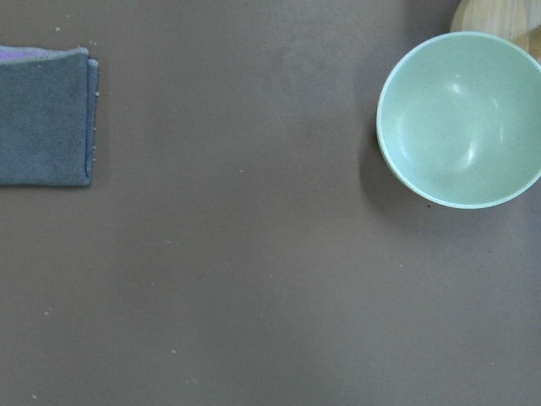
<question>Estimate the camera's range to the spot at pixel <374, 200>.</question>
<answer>About 34.7cm</answer>
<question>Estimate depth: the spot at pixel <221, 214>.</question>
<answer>About 35.3cm</answer>
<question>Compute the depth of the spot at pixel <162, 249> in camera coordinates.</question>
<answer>About 35.5cm</answer>
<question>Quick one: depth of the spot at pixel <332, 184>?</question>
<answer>About 34.9cm</answer>
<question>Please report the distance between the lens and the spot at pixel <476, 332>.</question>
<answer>About 33.8cm</answer>
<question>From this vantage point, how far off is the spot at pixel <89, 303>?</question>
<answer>About 35.6cm</answer>
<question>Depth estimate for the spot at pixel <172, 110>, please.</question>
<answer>About 35.9cm</answer>
